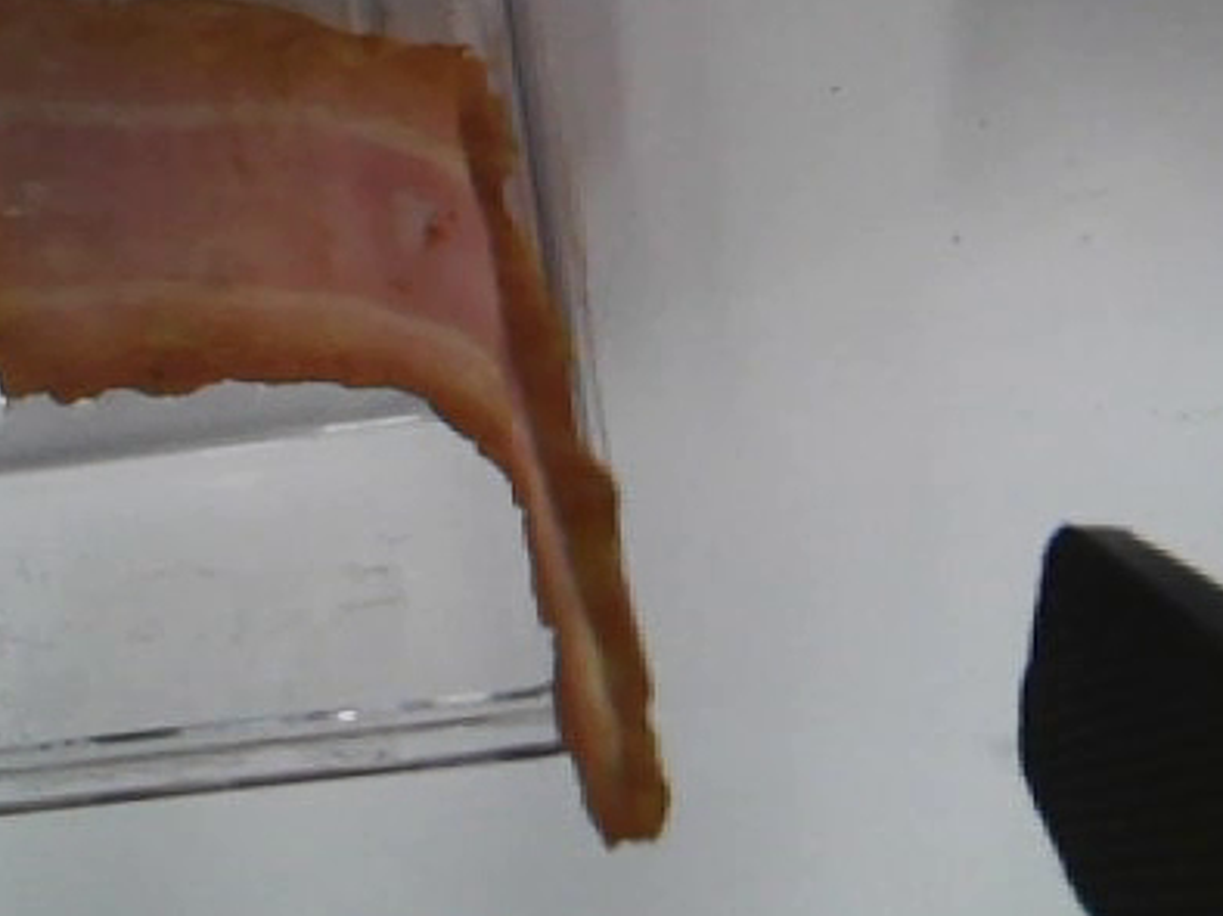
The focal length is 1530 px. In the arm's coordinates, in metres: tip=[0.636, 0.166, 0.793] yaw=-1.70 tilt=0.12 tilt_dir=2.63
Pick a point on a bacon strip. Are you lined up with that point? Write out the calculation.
Bacon strip: pixel (175, 194)
Spot straight below the gripper: (470, 337)
Offset right in the image ≈ -0.033 m
Offset up in the image ≈ 0.011 m
Image right, in the arm's axes = (cos(yaw), sin(yaw)) = (cos(-1.70), sin(-1.70)) = (-0.129, -0.992)
Image up, in the arm's axes = (-sin(yaw), cos(yaw)) = (0.992, -0.129)
Move = offset right * image right + offset up * image up = -0.033 * (-0.129, -0.992) + 0.011 * (0.992, -0.129) = (0.015, 0.031) m
Target = tip + move = (0.636, 0.166) + (0.015, 0.031) = (0.651, 0.197) m
Distance to move = sqrt(0.015^2 + 0.031^2) = 0.034 m
Lined up (within 0.02 m)? 0.034 >= 0.02, so no
